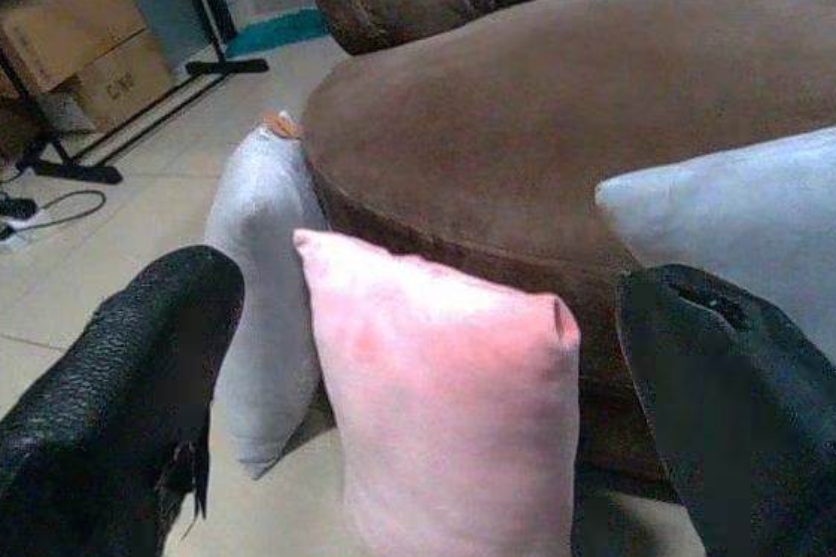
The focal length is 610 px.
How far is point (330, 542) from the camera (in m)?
0.699
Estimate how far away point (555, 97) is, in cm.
52.6
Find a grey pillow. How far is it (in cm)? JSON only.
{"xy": [266, 200], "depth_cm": 61.0}
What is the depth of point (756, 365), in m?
0.068
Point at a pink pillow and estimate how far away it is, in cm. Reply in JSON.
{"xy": [450, 367], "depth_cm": 43.3}
